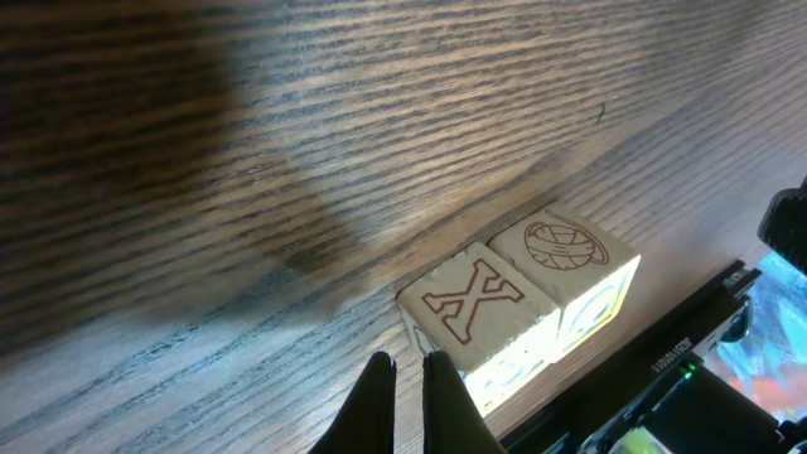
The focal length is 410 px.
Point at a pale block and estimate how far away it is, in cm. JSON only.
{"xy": [578, 264], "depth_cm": 11.2}
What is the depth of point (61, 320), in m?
0.065
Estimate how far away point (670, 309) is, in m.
0.322
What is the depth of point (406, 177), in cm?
9.0
